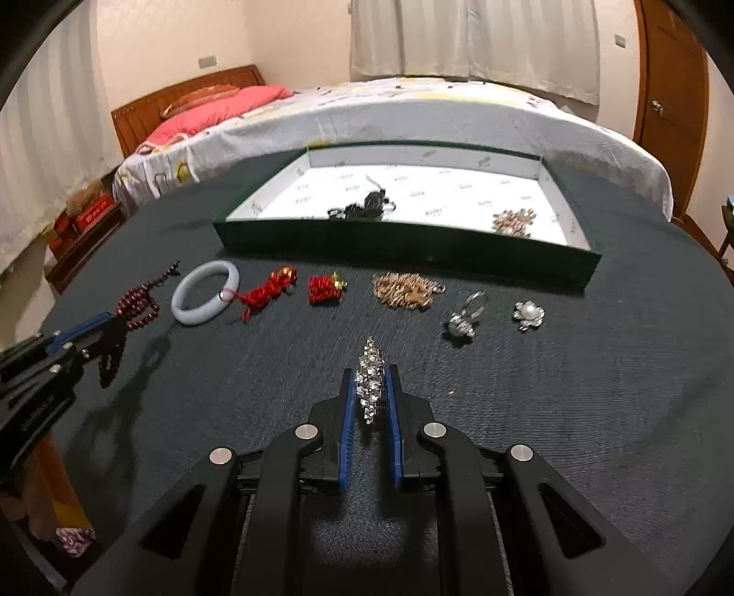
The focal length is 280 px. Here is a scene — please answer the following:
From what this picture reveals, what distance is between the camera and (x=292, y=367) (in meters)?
0.157

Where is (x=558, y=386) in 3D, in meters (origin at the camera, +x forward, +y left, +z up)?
(0.127, -0.104, -0.044)

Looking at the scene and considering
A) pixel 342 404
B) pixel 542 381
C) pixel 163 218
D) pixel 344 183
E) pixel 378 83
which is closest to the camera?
pixel 342 404

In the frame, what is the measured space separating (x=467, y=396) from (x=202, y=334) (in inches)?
7.22

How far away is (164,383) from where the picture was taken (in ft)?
0.507

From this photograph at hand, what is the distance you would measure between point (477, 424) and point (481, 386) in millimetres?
22

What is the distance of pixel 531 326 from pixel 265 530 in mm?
172

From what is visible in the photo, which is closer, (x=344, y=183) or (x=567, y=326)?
(x=567, y=326)

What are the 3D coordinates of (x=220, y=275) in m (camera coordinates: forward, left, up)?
(0.228, 0.136, 0.029)

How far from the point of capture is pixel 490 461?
0.067 meters

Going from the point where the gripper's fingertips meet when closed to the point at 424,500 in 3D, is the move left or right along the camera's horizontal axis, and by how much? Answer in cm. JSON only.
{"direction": "right", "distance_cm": 2.3}

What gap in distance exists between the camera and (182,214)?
1.152 ft

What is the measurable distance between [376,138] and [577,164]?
1.394 feet

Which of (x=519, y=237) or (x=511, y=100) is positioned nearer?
(x=519, y=237)

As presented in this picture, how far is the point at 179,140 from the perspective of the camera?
82.3 cm

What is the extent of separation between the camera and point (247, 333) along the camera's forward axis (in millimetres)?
178

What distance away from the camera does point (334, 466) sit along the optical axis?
66mm

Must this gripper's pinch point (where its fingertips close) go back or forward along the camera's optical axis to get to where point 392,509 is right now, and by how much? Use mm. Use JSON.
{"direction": "back", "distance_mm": 28}

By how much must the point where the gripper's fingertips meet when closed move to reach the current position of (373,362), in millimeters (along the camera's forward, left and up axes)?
(2, 0, 11)

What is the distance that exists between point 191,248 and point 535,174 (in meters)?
0.430

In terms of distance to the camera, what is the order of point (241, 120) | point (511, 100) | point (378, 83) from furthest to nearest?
point (378, 83)
point (241, 120)
point (511, 100)

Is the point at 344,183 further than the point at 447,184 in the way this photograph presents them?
Yes

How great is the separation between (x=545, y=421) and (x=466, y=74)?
193.0cm

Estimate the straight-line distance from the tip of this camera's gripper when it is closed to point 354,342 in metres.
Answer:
0.041

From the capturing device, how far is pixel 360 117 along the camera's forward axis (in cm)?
50.4

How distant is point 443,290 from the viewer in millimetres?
184

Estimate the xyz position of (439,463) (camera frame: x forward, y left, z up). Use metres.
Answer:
(0.066, -0.018, -0.042)
